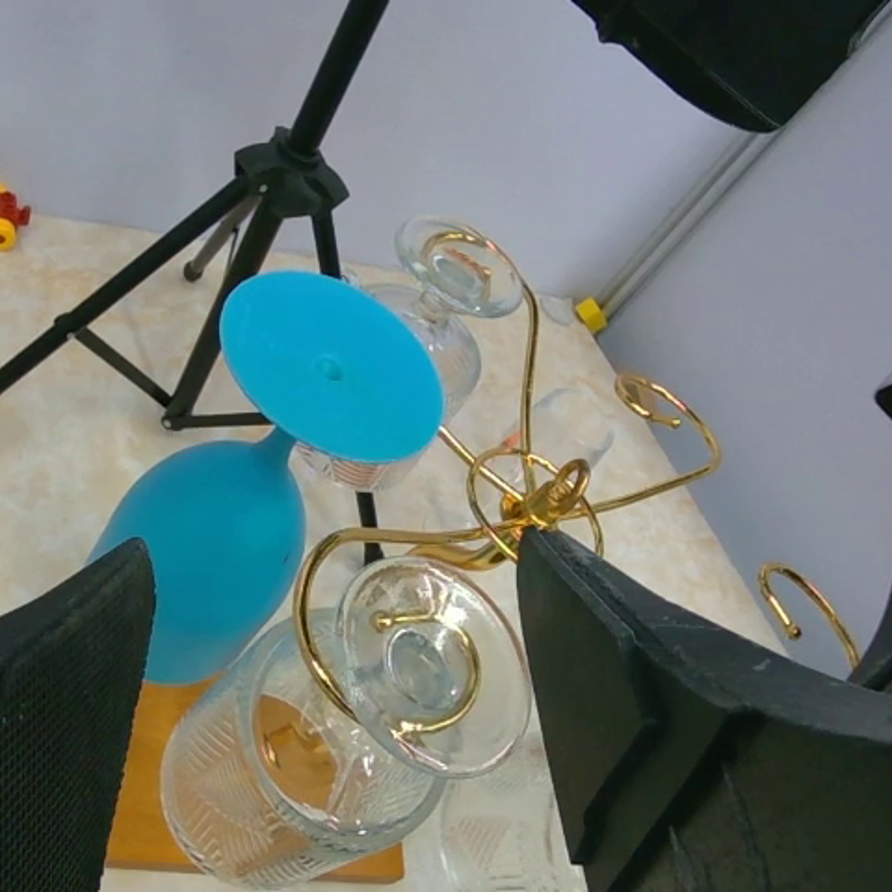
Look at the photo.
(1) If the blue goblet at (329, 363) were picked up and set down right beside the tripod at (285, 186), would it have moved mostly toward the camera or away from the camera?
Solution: Away from the camera
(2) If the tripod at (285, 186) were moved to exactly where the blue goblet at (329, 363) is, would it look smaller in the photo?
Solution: No
